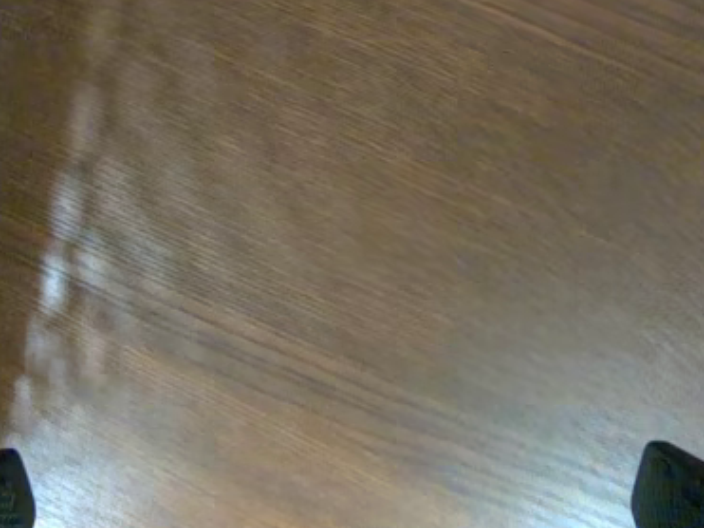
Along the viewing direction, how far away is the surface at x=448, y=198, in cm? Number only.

21.9

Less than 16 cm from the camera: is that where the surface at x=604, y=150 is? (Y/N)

N

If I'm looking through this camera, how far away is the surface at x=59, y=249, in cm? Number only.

26.6

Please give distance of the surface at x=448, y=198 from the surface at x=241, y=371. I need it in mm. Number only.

114

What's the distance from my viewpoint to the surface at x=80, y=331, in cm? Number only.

27.6

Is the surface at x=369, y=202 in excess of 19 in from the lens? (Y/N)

N

